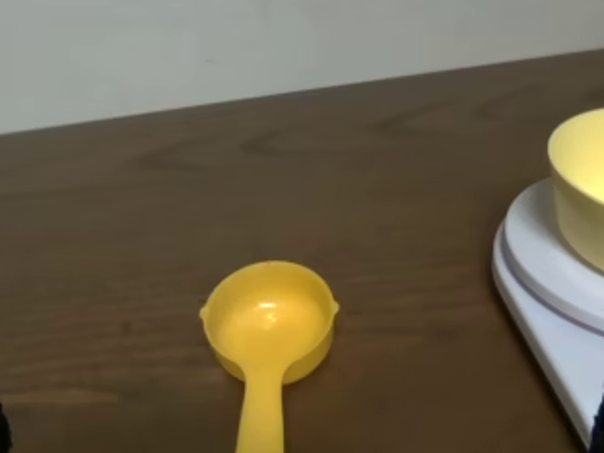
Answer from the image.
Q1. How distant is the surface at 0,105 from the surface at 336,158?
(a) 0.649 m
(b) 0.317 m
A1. b

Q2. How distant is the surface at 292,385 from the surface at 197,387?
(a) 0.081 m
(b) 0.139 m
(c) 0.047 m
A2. c

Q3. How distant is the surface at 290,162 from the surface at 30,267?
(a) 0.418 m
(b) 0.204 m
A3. b

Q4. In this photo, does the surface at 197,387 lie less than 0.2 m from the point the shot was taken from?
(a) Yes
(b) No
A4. b

